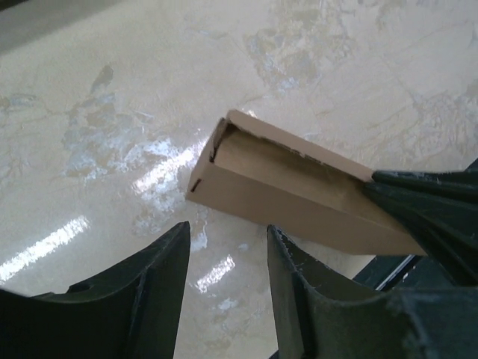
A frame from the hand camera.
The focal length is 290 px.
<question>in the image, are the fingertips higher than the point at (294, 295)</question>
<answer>Yes.</answer>
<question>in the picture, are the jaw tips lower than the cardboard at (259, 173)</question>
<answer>Yes.</answer>
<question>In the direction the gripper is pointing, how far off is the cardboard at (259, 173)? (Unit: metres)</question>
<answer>0.041m.</answer>
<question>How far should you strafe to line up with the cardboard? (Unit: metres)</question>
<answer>Right: 0.018m.</answer>
